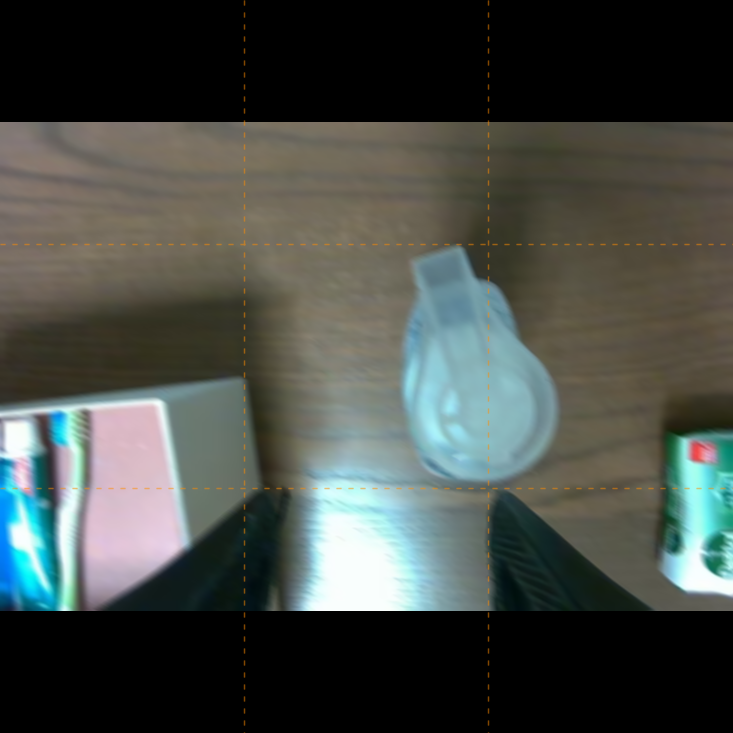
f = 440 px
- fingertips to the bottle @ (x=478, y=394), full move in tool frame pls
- right 2.2 cm; up 2.2 cm; forward 1.8 cm
